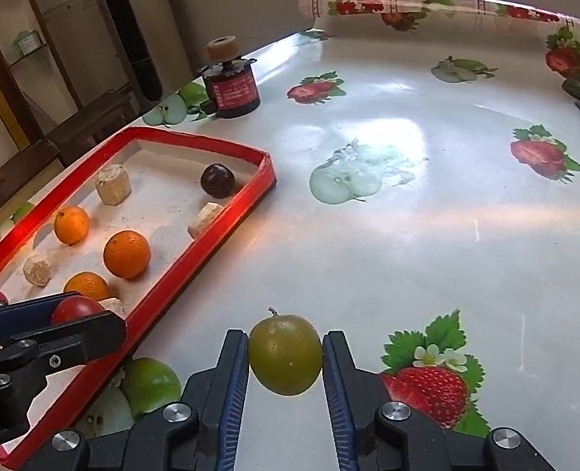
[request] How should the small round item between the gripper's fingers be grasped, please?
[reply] Gently, from both sides, without squeezing hard.
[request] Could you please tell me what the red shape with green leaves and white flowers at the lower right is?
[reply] It is a strawberry design printed on the tablecloth.
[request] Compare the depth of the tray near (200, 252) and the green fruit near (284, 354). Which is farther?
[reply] The tray.
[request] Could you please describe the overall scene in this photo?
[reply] A black gripper is reaching over a shiny, pale tablecloth printed with strawberries and leaves. A small round fruit sits between its fingers, and to the left is a red-rimmed tray holding several small round and blocky items. A dark jar with a brown top stands near the back of the table.
